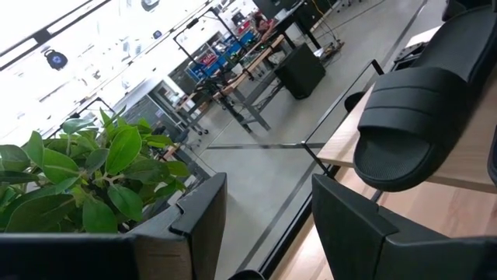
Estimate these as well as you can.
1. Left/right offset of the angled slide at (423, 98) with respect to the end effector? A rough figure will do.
Looks like 16cm to the right.
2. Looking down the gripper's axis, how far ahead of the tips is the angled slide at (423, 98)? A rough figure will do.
Around 15cm forward.
